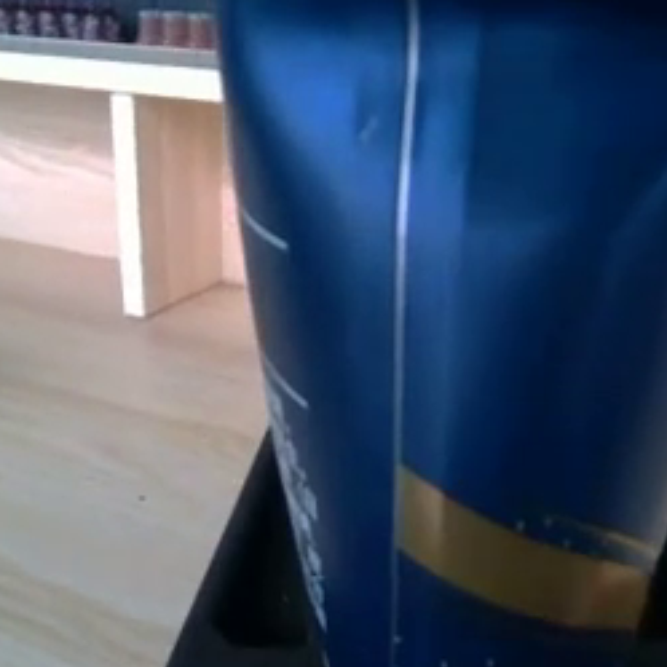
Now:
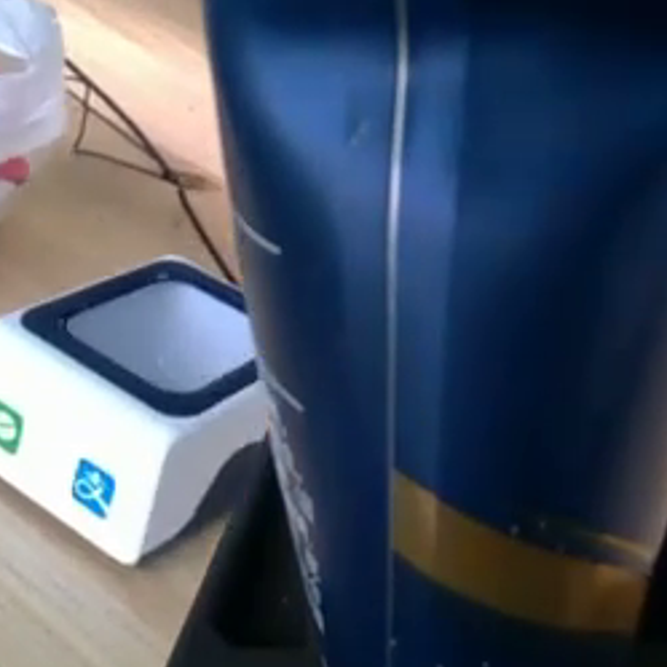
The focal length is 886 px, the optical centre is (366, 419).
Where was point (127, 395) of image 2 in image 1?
out of view
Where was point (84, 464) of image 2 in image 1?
out of view
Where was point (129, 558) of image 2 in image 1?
out of view
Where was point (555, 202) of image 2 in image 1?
on the gripper
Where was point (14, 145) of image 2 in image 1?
out of view
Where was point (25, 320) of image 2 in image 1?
out of view
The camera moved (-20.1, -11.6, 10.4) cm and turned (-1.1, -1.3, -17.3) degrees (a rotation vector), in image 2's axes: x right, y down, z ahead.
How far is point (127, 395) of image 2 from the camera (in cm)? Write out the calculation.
Match in image 1: out of view, so can't triangulate
Depth ≈ 30.4 cm
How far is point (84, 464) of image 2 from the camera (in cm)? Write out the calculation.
Match in image 1: out of view, so can't triangulate
Depth ≈ 30.8 cm
